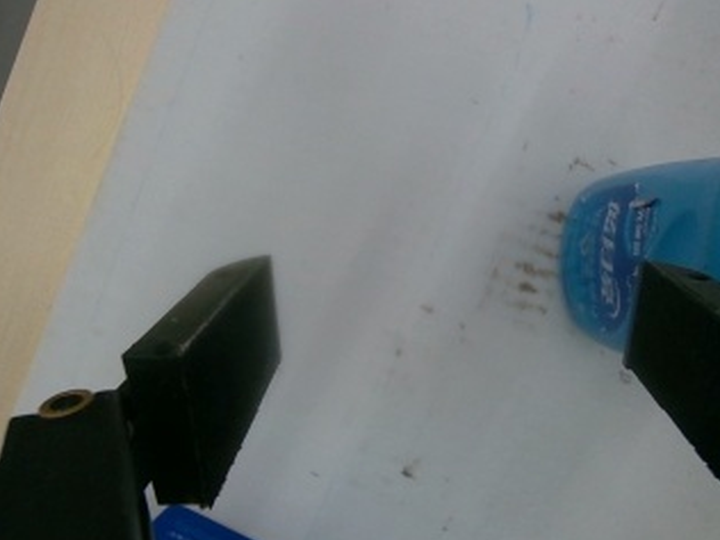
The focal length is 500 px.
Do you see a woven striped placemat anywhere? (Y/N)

N.

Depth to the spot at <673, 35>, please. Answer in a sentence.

I'd say 26.6cm.

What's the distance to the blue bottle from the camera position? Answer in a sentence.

The depth is 12.6cm.

